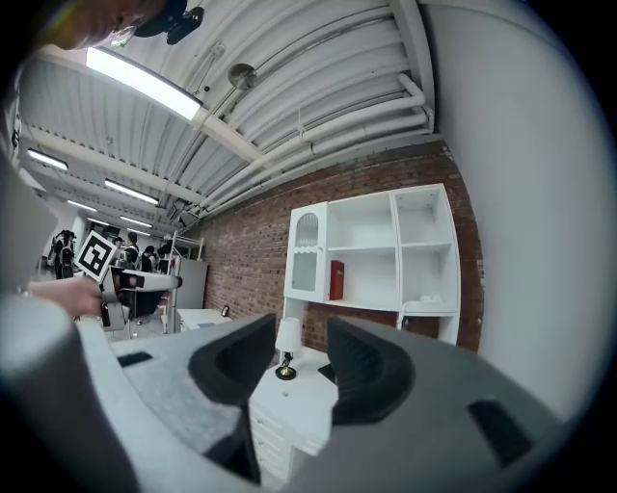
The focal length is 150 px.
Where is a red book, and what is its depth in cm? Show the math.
Position in the image: (336, 280)
Endpoints: (335, 300), (338, 261)
Size in the image = √((338 - 335)² + (300 - 261)²) = 39 px
Actual size ≈ 24.8 cm
Depth = focal length × actual size / size in the image = 150 × 24.8 / 39 = 95.4 cm
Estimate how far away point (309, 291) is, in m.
0.874
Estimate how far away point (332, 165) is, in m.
1.398
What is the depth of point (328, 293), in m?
0.857
